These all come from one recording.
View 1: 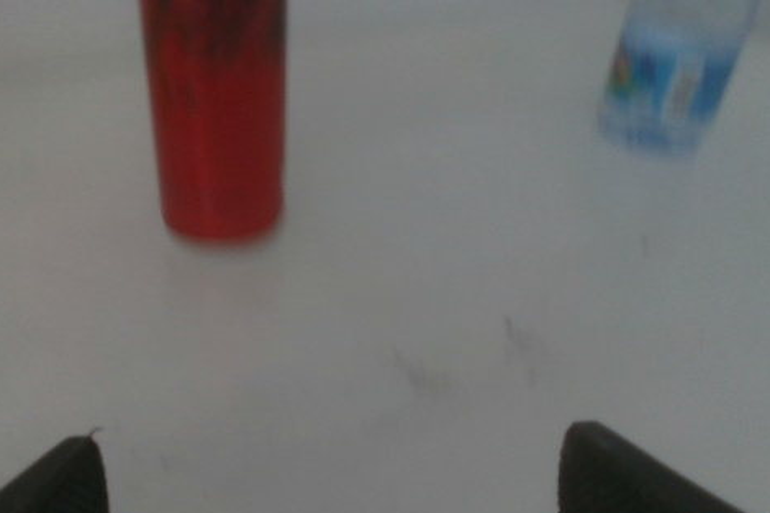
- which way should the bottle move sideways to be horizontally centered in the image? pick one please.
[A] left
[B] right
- A
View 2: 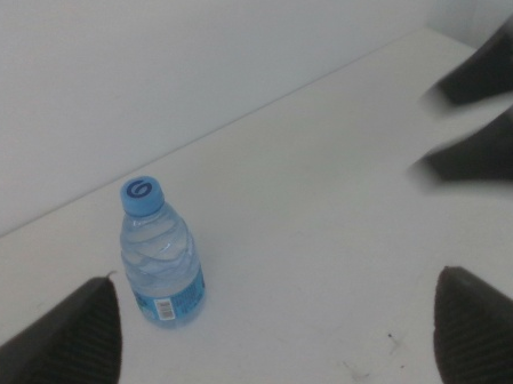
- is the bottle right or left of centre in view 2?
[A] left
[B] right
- A
